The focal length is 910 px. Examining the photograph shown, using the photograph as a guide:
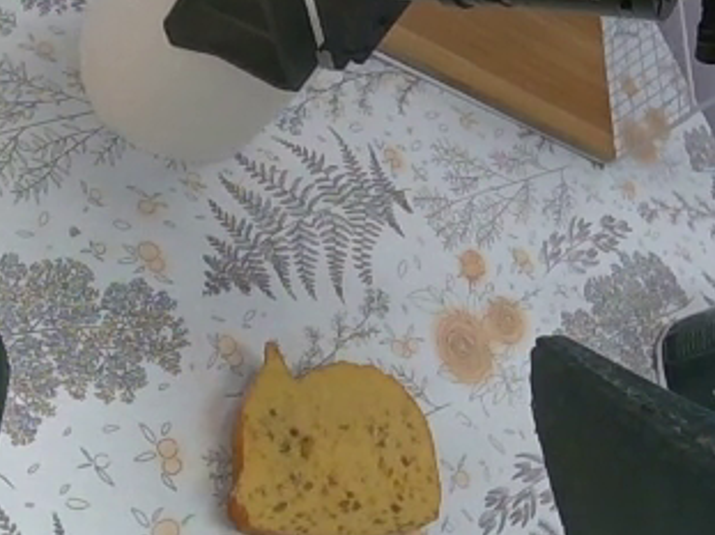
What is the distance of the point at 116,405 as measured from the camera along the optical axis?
1.291 ft

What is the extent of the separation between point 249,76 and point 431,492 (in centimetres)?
21.6

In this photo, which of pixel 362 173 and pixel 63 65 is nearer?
pixel 63 65

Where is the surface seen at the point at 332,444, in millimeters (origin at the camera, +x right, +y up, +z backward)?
(-12, -82, -421)

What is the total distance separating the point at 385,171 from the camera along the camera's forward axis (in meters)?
0.544

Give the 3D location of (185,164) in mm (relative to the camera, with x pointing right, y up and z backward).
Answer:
(-90, 54, -463)

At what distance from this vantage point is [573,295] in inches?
23.59

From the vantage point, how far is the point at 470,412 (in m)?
0.510

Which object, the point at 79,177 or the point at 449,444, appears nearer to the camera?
the point at 79,177

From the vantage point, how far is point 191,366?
42.1 centimetres

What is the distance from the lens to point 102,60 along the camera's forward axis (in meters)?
0.423

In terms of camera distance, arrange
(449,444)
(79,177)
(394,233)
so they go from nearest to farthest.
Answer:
(79,177) < (449,444) < (394,233)

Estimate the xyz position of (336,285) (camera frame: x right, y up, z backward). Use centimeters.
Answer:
(-1.2, -1.0, -49.1)

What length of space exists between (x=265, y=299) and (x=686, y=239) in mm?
379

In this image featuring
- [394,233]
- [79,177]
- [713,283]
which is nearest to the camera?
[79,177]

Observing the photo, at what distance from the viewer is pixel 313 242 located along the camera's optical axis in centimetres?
49.2

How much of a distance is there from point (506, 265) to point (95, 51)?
28.3 cm

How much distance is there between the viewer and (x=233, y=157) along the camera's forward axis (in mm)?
483

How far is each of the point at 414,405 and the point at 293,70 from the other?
195 mm

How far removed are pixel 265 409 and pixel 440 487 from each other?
10.1 cm

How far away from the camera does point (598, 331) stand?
0.600 m

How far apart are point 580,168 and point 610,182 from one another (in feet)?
0.097
